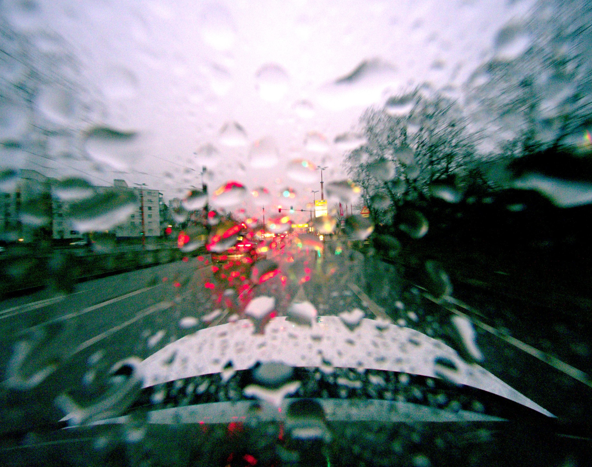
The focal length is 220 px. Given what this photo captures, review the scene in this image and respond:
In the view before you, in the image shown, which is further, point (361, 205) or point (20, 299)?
point (361, 205)

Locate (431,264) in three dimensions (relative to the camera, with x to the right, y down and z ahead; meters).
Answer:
(5.34, 1.30, 9.02)

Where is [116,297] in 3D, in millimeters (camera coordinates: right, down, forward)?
(-4610, 1623, 5549)

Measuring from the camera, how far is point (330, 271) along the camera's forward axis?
123ft

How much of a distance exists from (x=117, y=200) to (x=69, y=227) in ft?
52.1

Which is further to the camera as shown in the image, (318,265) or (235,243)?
(318,265)

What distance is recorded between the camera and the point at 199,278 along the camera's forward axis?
329 inches

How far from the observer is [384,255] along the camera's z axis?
42.0 ft

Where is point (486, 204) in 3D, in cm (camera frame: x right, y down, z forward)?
(1013, -151, 1207)

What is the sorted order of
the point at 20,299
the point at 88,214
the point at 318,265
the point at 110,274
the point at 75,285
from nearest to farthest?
the point at 20,299, the point at 75,285, the point at 110,274, the point at 318,265, the point at 88,214

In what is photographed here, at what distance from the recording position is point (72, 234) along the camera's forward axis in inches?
2810

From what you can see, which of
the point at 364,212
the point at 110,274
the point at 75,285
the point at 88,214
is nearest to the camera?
the point at 75,285

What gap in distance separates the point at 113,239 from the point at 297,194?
66.8 meters

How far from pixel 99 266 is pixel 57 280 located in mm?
3329

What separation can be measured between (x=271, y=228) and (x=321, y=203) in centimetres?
4295

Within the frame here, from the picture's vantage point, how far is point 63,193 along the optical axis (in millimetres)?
70478

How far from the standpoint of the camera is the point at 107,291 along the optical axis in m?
6.22

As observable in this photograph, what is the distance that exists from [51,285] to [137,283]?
2.24 m

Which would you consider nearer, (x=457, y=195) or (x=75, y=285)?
(x=75, y=285)

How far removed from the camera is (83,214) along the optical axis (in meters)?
72.7

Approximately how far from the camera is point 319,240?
119 ft

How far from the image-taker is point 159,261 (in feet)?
38.7

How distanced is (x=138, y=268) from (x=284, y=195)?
96.8 feet
